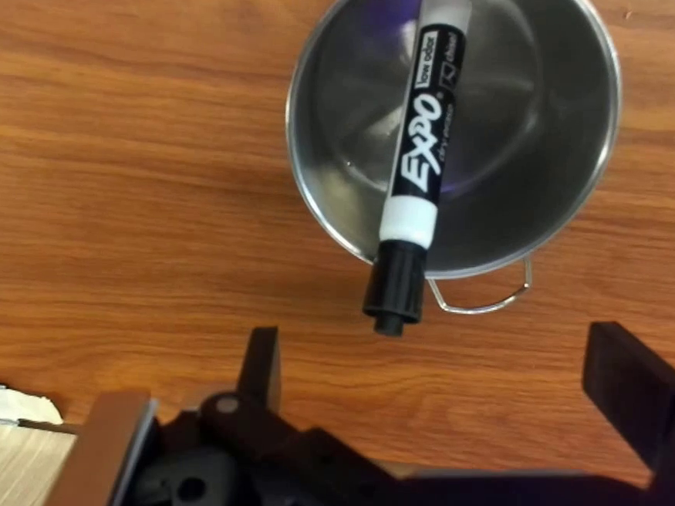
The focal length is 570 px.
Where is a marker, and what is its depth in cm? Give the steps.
Location: (396, 288)
Edge pixels: (393, 162), (443, 170)
Apparent size = sqrt((443 - 393)^2 + (170 - 162)^2) = 51 px
Real size ≈ 1.5 cm
Depth = focal length * real size / apparent size = 570 * 1.5 / 51 = 16.8 cm
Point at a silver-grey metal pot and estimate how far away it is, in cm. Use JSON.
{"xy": [540, 79], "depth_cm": 21.1}
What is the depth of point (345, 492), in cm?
8.4
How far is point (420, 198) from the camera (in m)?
0.171
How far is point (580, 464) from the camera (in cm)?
31.0
